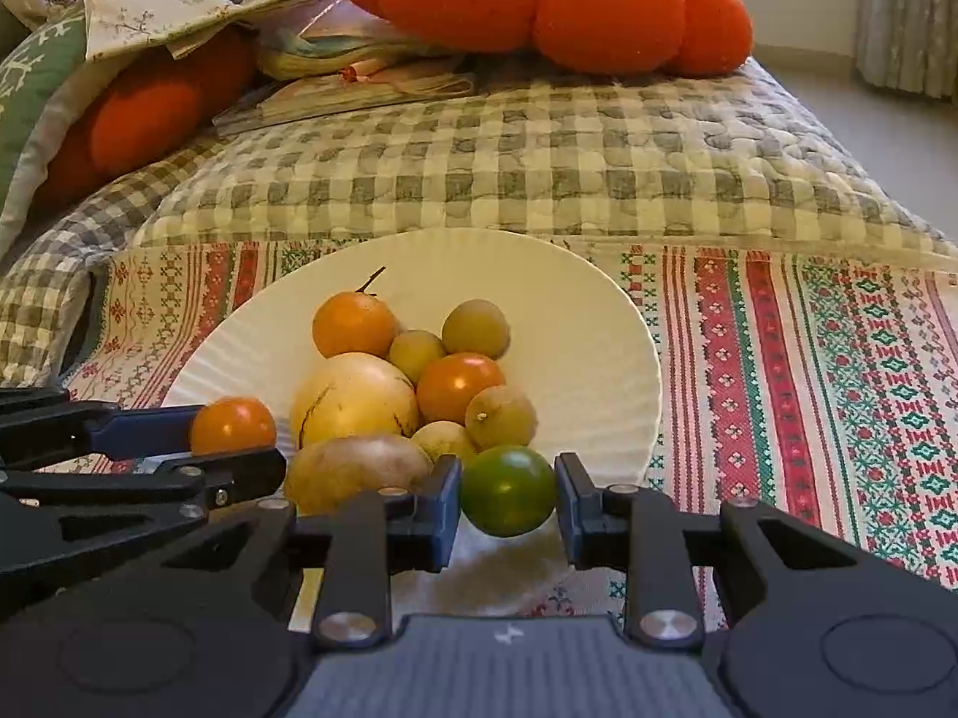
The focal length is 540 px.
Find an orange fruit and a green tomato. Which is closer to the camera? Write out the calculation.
Orange fruit: pixel (452, 381), depth ~ 21.2 cm
Green tomato: pixel (509, 483), depth ~ 13.0 cm
Depths: 13.0 < 21.2
Closer: green tomato
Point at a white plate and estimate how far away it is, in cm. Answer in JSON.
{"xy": [582, 354], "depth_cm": 21.5}
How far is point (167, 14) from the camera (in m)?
0.393
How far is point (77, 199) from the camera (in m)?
0.430
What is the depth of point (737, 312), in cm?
26.1
